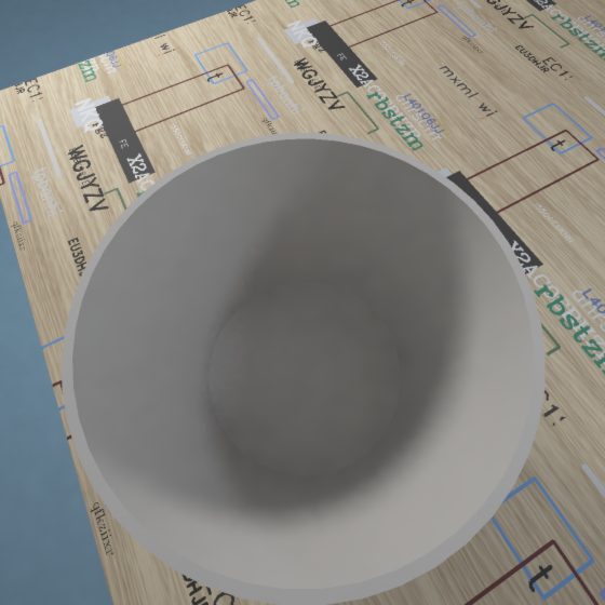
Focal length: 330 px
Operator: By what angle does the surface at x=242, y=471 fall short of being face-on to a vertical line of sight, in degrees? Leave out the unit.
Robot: 83
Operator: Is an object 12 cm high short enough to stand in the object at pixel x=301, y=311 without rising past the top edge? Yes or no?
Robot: yes
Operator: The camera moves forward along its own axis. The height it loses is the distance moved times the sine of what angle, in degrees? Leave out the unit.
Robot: 70
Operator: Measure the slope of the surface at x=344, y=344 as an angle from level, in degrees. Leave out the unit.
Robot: 0
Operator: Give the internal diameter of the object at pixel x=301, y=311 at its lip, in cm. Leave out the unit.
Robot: 22
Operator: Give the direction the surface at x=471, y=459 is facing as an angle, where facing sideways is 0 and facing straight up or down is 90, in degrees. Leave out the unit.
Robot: 1
